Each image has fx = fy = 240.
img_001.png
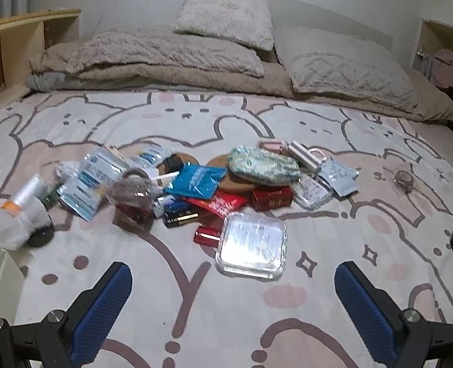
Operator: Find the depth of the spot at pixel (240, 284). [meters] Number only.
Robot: 0.235
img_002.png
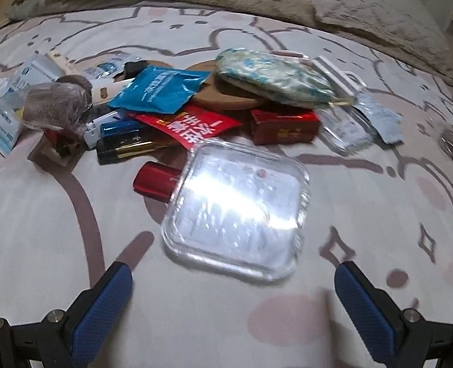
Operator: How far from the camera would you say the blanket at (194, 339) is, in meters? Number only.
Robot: 0.096
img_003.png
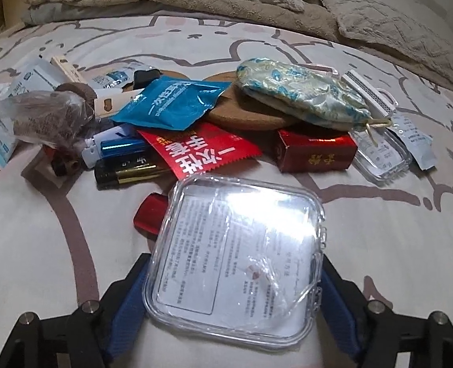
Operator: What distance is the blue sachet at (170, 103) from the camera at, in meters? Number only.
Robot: 0.150
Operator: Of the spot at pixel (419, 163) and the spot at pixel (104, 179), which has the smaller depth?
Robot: spot at pixel (104, 179)
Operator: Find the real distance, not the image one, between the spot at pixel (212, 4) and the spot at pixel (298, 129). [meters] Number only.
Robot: 0.535
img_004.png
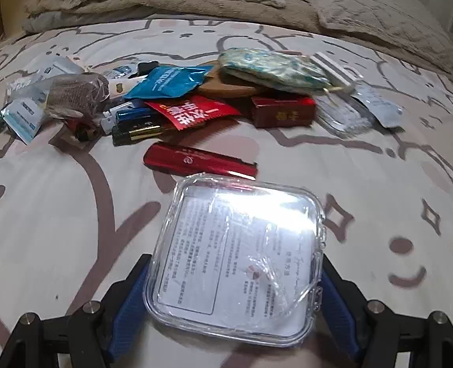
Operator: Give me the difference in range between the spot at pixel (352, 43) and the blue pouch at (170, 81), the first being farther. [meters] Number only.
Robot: 0.332
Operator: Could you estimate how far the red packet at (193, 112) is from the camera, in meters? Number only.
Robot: 0.180
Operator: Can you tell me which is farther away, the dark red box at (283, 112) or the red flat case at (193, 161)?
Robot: dark red box
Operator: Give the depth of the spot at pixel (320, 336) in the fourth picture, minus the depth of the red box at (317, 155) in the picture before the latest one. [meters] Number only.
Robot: -0.060
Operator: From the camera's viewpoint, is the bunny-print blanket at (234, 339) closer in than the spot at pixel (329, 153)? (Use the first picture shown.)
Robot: yep
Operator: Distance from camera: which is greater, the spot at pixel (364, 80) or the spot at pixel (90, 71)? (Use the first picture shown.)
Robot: spot at pixel (364, 80)
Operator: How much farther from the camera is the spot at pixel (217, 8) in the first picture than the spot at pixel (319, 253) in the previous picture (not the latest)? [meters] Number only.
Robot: 0.654
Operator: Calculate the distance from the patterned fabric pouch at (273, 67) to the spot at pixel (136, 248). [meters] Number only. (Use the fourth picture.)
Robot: 0.178
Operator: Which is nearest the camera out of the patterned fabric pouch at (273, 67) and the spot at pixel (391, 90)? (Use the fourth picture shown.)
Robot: patterned fabric pouch at (273, 67)
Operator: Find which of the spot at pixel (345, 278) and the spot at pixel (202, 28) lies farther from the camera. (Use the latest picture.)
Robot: spot at pixel (202, 28)
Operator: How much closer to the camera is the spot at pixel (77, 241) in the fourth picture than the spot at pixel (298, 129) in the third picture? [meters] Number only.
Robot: 0.038
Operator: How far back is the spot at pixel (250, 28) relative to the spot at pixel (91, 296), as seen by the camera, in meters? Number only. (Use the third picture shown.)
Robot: 0.340
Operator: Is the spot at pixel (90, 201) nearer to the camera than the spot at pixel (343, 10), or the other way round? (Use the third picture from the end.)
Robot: spot at pixel (90, 201)
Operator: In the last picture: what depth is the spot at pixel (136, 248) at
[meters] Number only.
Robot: 0.121
